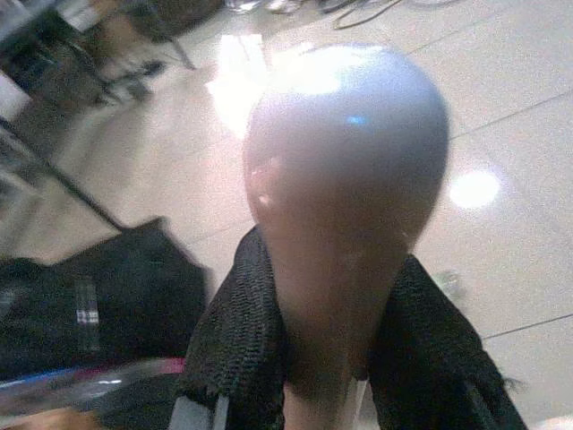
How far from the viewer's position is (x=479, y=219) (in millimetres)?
803

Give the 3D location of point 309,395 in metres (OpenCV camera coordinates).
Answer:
(0.004, 0.037, 0.075)

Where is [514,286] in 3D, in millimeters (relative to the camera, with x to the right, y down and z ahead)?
(427, 133, 687)

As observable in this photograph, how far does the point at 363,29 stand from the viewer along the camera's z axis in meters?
1.596

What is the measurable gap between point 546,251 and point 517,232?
0.214ft

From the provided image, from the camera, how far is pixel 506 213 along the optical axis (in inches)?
31.00

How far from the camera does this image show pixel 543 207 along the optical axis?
30.04 inches

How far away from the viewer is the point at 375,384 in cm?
7.3

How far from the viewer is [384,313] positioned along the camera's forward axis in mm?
67

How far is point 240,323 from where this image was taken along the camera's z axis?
0.198 ft

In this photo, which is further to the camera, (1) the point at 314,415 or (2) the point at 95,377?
(2) the point at 95,377

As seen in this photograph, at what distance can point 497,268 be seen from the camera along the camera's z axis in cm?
72.2

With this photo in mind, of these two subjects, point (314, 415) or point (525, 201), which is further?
point (525, 201)

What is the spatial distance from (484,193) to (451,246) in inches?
6.47

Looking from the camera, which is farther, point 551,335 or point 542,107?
point 542,107

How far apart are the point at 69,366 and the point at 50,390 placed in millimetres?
42
